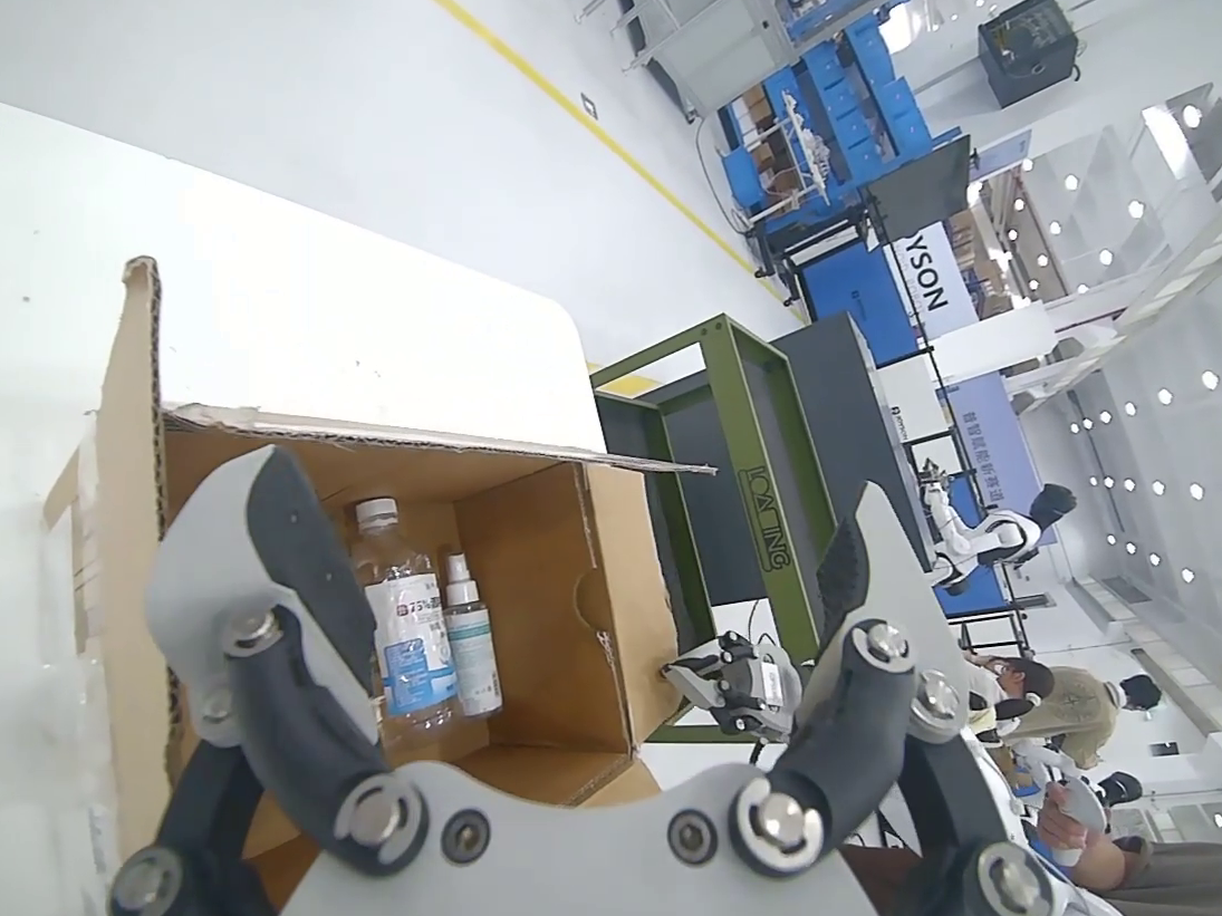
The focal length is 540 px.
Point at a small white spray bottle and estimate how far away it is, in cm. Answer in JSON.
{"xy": [472, 634], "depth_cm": 44.5}
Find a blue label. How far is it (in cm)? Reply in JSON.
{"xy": [406, 625], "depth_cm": 37.6}
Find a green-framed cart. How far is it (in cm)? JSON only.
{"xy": [741, 446], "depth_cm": 82.5}
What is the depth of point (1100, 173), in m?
4.560
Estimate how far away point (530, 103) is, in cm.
223.8
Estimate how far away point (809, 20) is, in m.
3.659
